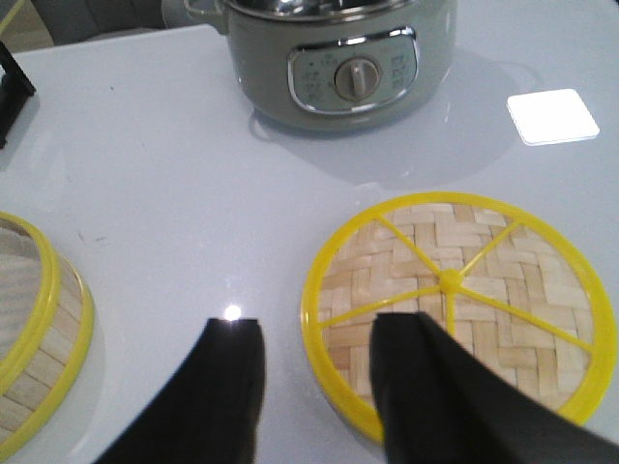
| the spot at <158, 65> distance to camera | 654 mm. |
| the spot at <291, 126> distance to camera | 536 mm. |
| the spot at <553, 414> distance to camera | 74 mm. |
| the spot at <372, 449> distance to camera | 315 mm. |
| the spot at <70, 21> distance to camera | 1316 mm. |
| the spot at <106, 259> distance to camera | 448 mm. |
